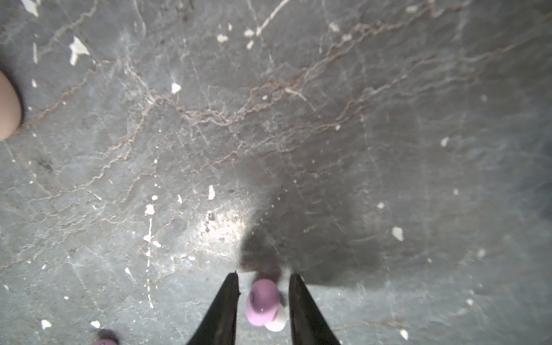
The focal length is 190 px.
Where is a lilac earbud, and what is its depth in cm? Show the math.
Pixel: (265, 312)
Opposite edges: (246, 312), (280, 301)
Size in pixels = √((280 − 246)² + (312 − 301)²) = 36 px
True size ≈ 1.8 cm
Depth = focal length × true size ÷ size in pixels = 190 × 1.8 ÷ 36 = 9.5 cm
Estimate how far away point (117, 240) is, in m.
0.11
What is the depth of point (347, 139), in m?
0.08
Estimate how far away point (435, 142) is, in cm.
7.2
